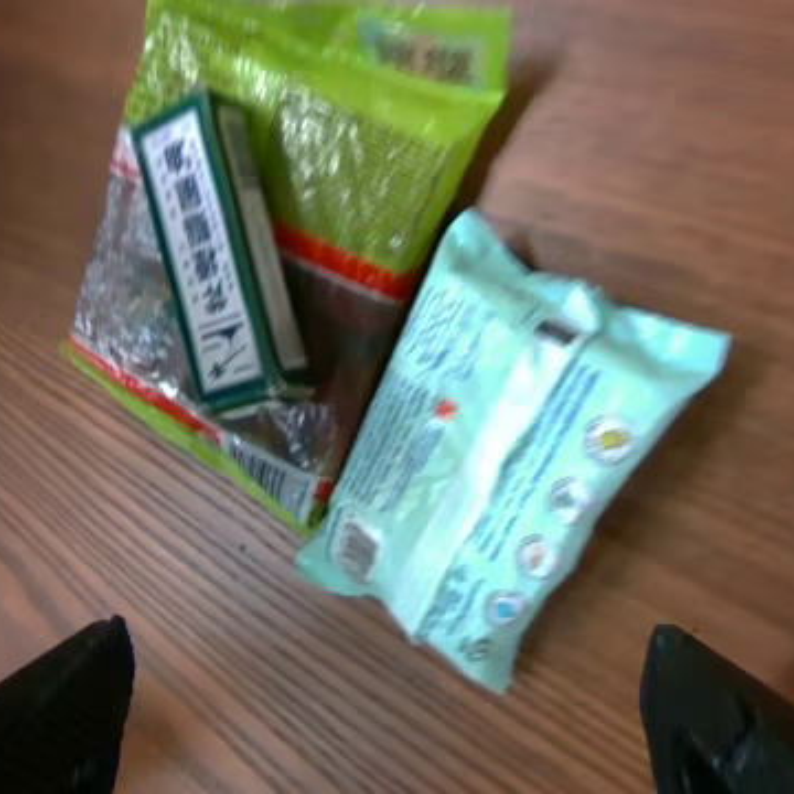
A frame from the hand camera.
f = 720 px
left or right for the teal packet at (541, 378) right
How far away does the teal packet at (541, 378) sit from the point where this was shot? 187 mm
